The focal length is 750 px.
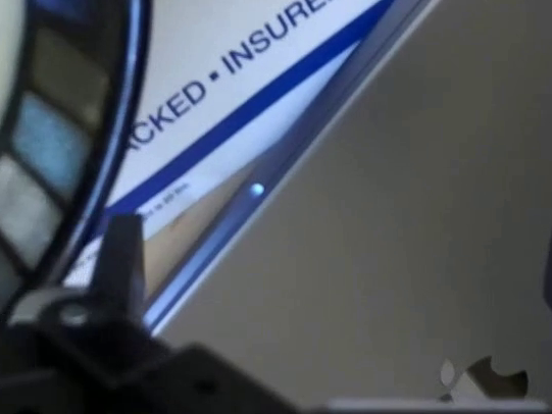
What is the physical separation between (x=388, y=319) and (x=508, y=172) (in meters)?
0.058

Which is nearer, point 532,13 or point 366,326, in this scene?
point 532,13

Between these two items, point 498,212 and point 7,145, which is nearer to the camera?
point 7,145

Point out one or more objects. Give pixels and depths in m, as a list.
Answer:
- MacBook [515,120]: 0.220 m

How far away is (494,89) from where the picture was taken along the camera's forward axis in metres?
0.211

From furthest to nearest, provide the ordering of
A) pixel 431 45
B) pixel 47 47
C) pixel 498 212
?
1. pixel 498 212
2. pixel 431 45
3. pixel 47 47

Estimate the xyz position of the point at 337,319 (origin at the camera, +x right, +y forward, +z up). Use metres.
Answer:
(0.018, 0.234, -0.034)

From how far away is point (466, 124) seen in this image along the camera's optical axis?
0.214 m

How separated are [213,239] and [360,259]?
45mm

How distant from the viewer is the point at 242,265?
0.210 metres

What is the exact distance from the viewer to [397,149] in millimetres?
209

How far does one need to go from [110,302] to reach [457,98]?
0.124m

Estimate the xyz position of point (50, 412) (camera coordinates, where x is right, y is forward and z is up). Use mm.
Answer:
(-35, 115, -32)

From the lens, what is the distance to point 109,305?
0.118 m

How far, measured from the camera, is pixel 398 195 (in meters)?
0.218

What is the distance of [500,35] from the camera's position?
0.202 meters

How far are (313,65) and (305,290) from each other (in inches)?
2.64

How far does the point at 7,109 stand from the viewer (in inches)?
5.88
